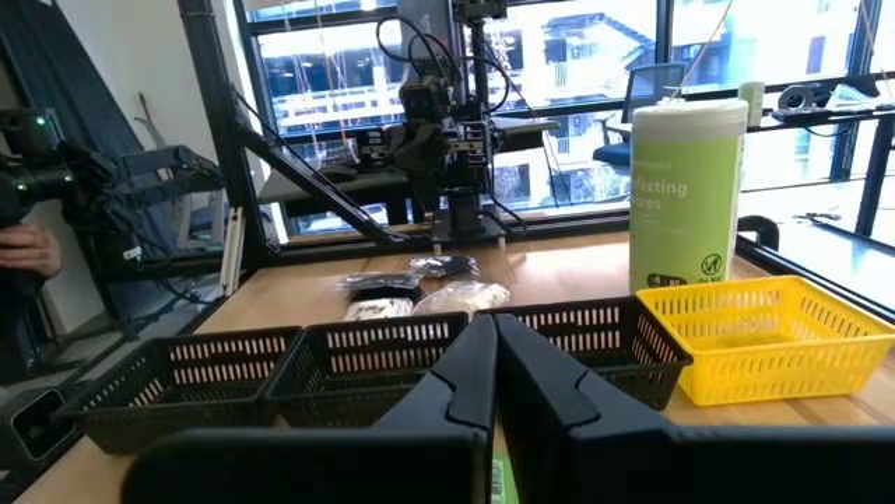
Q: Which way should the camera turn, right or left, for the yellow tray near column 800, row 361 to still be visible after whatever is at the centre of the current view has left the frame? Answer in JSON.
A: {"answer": "right"}
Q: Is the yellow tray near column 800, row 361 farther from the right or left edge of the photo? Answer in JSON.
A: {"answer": "left"}
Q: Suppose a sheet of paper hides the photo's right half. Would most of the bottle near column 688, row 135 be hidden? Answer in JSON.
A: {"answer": "yes"}
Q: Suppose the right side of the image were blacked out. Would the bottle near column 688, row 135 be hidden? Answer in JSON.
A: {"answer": "yes"}
